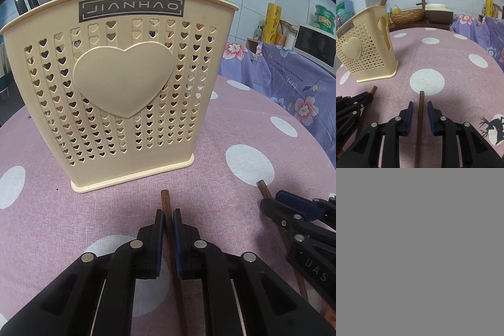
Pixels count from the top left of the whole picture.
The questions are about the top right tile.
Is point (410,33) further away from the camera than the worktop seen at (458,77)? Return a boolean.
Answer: True
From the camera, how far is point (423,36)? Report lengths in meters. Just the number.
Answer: 0.317
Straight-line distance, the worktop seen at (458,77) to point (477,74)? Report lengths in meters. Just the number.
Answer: 0.060
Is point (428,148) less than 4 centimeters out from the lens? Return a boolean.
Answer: False
